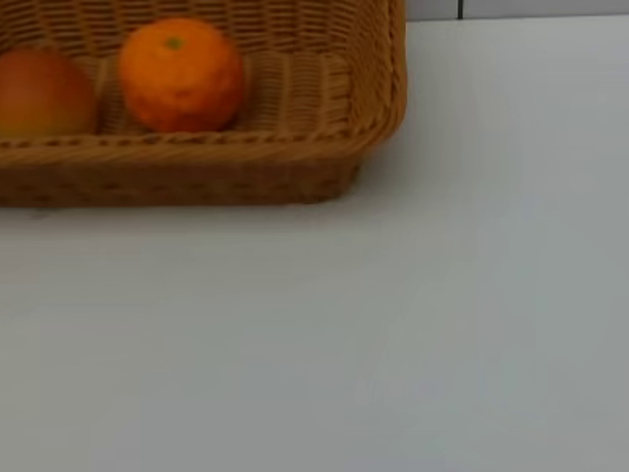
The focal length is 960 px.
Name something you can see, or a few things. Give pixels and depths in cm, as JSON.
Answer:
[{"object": "peach-like fruit", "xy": [35, 92], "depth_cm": 56.0}, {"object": "tan basket", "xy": [138, 179], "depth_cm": 54.0}]

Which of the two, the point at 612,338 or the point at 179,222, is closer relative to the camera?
the point at 612,338

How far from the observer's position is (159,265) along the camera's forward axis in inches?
21.06

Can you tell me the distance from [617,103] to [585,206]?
101 millimetres

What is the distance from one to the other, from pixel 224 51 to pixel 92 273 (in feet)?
0.497

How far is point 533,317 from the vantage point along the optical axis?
49.0 cm

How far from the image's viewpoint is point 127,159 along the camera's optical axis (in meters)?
0.505

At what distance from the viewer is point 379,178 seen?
1.886ft

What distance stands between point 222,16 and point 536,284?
0.294m

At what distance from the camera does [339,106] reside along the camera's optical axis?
0.622 meters

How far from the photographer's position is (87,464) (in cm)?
44.4

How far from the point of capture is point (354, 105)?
610 millimetres

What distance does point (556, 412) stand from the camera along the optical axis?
0.447 metres

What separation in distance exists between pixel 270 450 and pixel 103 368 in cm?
10.0

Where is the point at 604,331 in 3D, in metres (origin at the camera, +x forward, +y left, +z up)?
(0.480, -0.146, -0.048)

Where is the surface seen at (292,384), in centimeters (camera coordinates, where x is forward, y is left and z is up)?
(47.0, 1.1, -7.3)

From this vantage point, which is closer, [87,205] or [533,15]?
[87,205]
